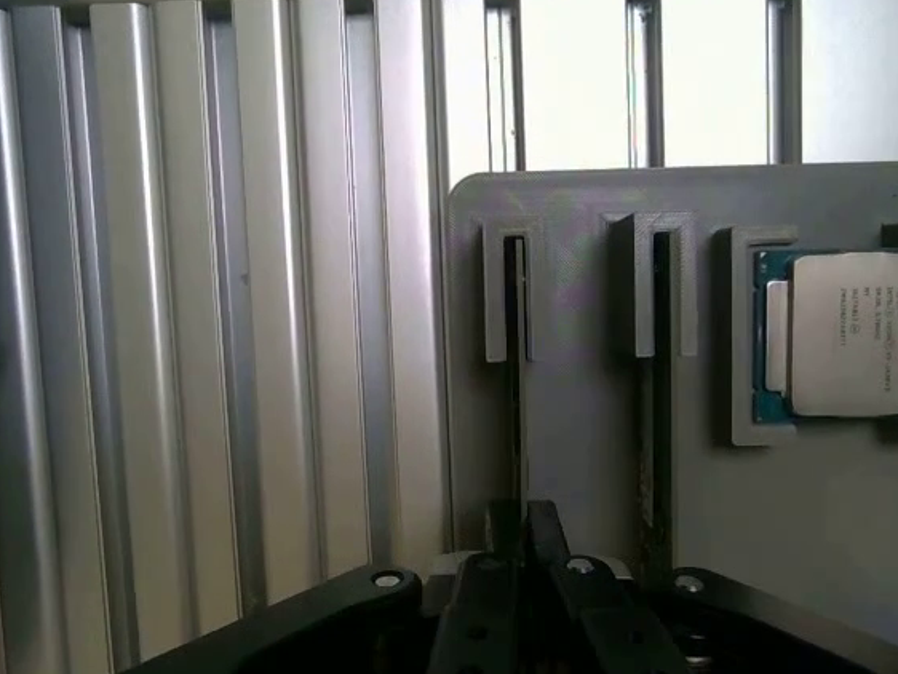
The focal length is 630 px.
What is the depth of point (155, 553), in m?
0.186
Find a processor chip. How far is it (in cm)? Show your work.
Position in the image: (863, 305)
Endpoints: (863, 253), (863, 416)
Size in the image = 416 − 253 = 163 px
Real size ≈ 4.2 cm
Depth = focal length × real size / size in the image = 630 × 4.2 / 163 = 16.2 cm
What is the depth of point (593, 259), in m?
0.174
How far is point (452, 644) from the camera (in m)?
0.083
